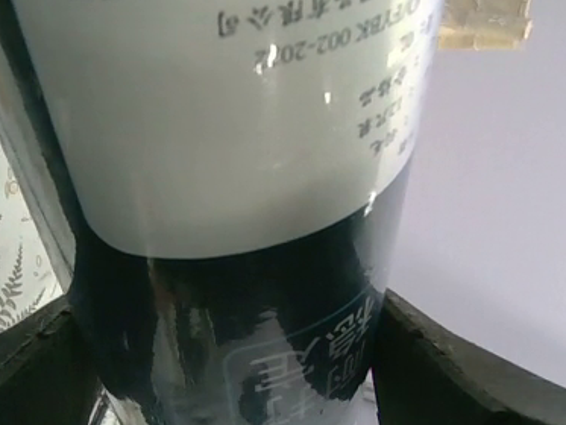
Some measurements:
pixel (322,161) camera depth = 7.6 cm
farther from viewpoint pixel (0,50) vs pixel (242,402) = pixel (242,402)
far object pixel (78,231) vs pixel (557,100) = pixel (557,100)
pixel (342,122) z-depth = 7.4 cm
